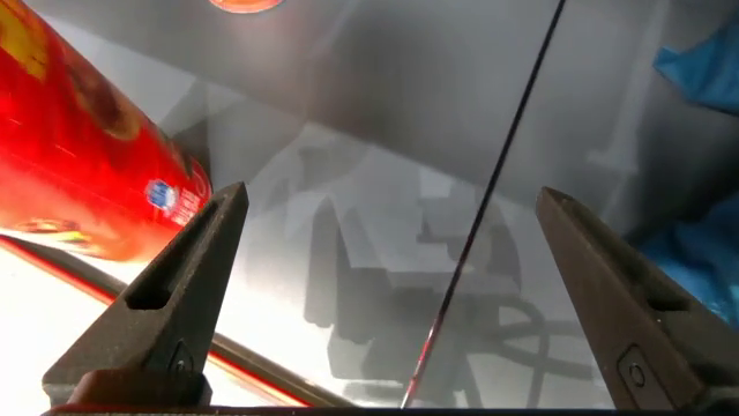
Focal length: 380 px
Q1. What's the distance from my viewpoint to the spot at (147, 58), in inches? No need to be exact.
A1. Roughly 10 inches.

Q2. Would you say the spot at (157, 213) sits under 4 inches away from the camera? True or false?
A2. False

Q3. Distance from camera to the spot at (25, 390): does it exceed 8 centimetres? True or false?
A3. True

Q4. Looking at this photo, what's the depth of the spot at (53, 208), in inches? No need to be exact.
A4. Somewhere near 5 inches.

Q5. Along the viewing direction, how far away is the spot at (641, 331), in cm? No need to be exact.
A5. Looks like 7 centimetres.

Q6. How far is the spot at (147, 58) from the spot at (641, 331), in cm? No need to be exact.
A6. My estimate is 30 centimetres.

